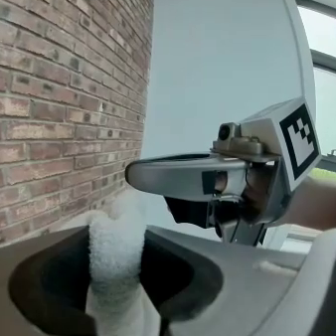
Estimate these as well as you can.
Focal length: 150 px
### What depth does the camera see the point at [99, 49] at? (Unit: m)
About 0.452 metres.

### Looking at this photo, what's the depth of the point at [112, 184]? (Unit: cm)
About 79.1 centimetres.

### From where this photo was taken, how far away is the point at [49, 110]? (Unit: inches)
About 12.5 inches.

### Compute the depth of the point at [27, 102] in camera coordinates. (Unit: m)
About 0.241 metres.

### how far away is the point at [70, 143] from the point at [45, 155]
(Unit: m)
About 0.106 metres.

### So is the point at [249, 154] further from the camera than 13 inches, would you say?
No.

